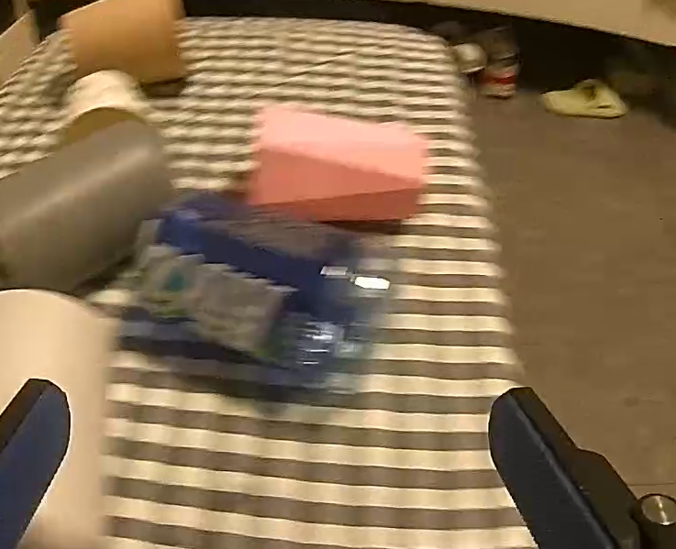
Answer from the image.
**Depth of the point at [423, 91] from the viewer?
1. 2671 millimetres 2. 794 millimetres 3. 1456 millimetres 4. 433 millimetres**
4

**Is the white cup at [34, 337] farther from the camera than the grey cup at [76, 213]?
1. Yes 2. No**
2

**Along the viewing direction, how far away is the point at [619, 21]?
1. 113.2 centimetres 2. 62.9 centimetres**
1

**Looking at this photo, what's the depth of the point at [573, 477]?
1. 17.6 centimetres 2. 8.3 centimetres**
2

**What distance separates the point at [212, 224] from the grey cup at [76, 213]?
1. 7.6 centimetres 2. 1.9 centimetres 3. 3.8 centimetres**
1

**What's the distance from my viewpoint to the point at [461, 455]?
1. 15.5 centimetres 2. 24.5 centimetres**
2

